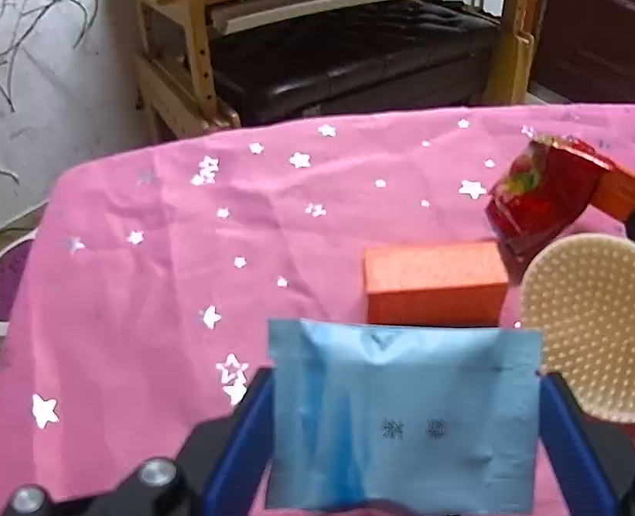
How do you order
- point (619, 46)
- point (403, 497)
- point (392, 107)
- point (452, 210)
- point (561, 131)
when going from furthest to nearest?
point (619, 46) → point (392, 107) → point (561, 131) → point (452, 210) → point (403, 497)

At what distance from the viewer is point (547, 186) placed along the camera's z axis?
189mm

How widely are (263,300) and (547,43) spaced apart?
6.898 ft

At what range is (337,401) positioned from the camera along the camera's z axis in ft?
0.373

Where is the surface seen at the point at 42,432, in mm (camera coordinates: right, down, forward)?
(-113, 66, 158)

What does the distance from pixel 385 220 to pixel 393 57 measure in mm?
988

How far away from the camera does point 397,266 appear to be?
0.178 m

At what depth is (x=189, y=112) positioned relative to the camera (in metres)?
0.963

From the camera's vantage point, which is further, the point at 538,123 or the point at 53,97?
the point at 53,97

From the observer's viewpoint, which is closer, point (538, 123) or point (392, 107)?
point (538, 123)

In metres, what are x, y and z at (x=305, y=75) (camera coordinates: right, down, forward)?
(-0.038, -0.404, 1.009)

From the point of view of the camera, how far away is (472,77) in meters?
1.326

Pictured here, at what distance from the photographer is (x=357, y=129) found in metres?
0.292

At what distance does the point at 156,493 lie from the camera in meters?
0.072

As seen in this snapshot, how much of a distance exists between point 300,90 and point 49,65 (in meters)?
0.808

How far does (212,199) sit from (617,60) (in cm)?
191.1

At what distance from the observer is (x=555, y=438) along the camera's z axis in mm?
90
